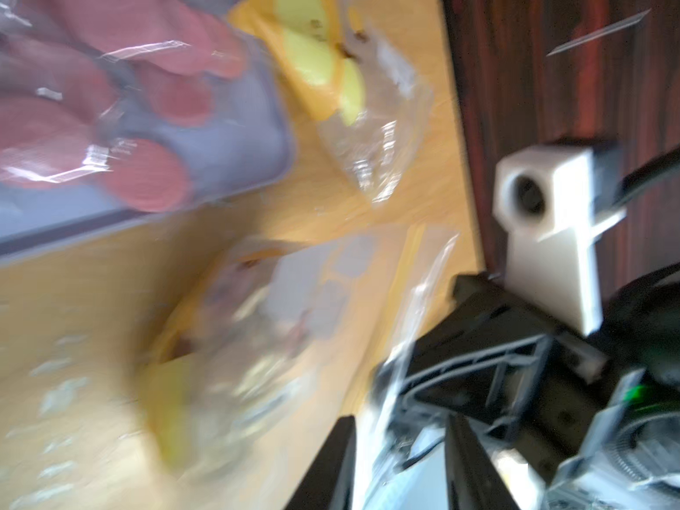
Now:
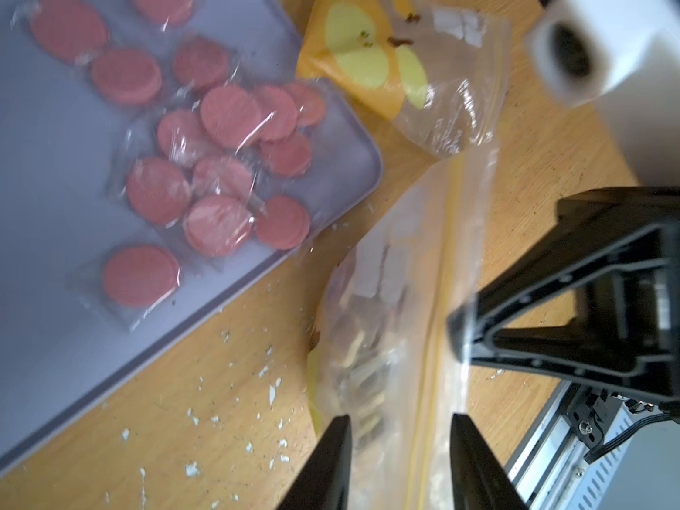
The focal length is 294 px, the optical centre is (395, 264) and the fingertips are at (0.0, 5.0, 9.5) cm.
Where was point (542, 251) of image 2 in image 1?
[458, 331]
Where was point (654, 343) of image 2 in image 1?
[505, 411]
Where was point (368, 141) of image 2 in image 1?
[283, 127]
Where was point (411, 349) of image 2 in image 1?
[319, 386]
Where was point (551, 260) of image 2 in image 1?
[467, 342]
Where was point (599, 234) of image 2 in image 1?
[502, 332]
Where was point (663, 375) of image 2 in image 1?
[502, 432]
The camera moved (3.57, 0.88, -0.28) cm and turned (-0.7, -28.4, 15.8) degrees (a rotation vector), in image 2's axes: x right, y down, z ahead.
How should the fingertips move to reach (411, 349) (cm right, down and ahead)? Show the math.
Match in image 1: (319, 386)
Lens distortion: small
With the camera's turn undone = (319, 386) rotated by (0.7, 28.4, -15.8) degrees = (503, 381)
Shift in x = 503 - 411 = 92 px
Pixels from centre = 503 - 395 = 108 px
Depth = (focal length * move right - pixels from centre * move ahead) / shift = (294 * 3.57 - 108 * (-0.28)) / 92 = (1049.58 - (-30.24)) / 92 = 1079.82 / 92 = 11.7 cm
Right of the camera: about 0.6 cm
Down from the camera: about 3.2 cm
From the fingertips = (right, down, depth) - fingertips = (0.6, 3.2, 11.7) - (0.0, 5.0, 9.5) = (0.6, -1.8, 2.2) cm
Between the fingers? no
